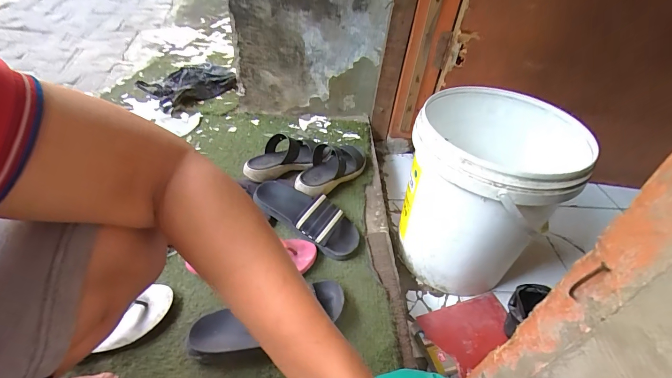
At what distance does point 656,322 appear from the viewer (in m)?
0.200

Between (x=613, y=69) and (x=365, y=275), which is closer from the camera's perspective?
(x=365, y=275)

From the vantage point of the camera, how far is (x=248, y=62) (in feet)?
3.760

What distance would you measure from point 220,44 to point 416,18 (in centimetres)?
185.1

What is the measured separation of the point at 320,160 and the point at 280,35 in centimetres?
50.6

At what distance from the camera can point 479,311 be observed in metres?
0.714

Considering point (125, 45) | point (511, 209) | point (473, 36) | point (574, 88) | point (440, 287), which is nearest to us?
point (511, 209)

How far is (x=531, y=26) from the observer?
2.734 feet

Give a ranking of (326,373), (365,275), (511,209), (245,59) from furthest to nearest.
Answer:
(245,59) → (365,275) → (511,209) → (326,373)

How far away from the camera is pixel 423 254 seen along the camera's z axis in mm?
730

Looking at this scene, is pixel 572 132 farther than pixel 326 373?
Yes

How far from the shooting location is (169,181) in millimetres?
266

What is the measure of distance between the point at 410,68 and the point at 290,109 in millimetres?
439

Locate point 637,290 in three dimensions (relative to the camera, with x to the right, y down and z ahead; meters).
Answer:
(0.191, 0.064, 0.211)

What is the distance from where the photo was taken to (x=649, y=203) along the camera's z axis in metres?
0.211

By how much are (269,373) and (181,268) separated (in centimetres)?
28.4

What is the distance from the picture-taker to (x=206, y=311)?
605 millimetres

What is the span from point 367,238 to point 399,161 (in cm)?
51.2

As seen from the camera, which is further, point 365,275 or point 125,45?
point 125,45

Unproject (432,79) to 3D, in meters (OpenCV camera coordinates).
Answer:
(0.286, -0.322, 0.985)

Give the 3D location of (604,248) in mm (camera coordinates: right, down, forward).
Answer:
(192, 43, 239)

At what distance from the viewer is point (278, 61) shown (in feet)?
3.773

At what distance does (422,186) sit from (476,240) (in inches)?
5.54
